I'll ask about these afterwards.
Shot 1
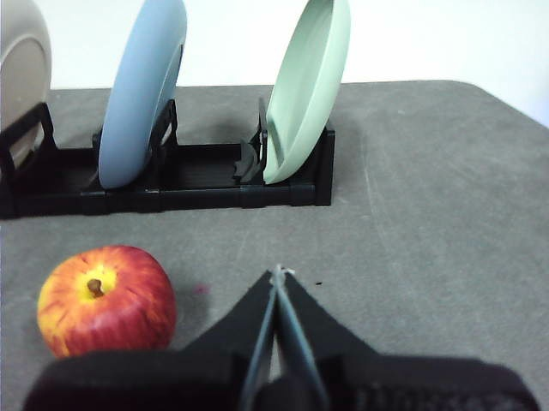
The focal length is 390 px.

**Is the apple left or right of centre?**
Left.

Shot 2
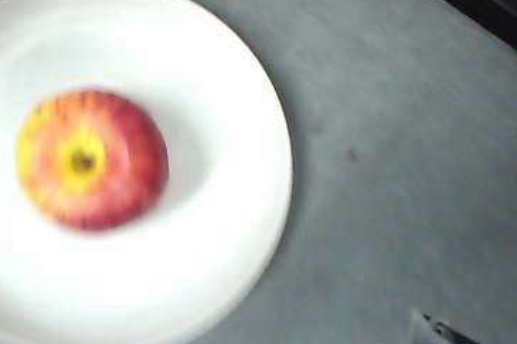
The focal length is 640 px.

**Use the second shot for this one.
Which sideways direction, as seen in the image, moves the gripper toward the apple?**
Left.

